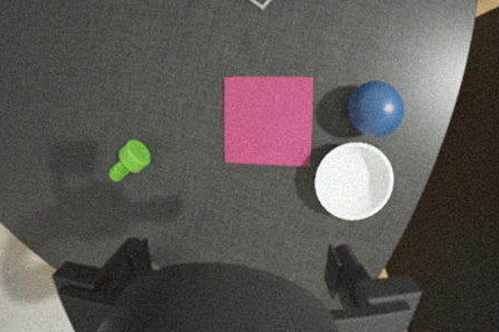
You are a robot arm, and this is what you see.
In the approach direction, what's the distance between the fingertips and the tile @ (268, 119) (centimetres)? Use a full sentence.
Along the tool axis, the tile @ (268, 119) sits beyond the tool tip by 18.9 centimetres.
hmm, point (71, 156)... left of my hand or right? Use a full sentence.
From the hand's current position, point (71, 156) is to the left.
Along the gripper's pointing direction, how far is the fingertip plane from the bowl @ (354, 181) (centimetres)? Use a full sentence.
Moving straight along its axis, the tool tip reaches the level of the bowl @ (354, 181) after 17.2 centimetres.
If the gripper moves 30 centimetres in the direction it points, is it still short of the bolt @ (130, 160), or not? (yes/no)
no
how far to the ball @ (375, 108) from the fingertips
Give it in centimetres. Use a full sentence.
Distance from the claw tips to the ball @ (375, 108) is estimated at 18.0 centimetres.
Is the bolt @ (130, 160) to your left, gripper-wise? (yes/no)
yes
